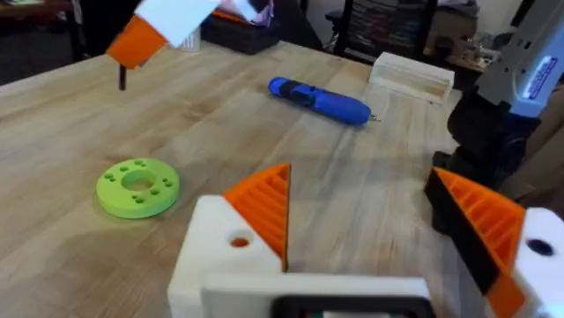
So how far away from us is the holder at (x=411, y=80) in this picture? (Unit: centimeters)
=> 78.7
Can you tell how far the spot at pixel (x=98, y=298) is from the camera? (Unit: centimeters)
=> 27.9
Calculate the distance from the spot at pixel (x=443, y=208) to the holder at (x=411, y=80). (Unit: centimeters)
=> 71.5
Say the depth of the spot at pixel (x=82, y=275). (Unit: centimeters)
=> 29.3
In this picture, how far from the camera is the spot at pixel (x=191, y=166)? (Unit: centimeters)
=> 43.9
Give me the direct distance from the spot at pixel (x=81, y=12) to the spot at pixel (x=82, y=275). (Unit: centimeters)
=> 269.0
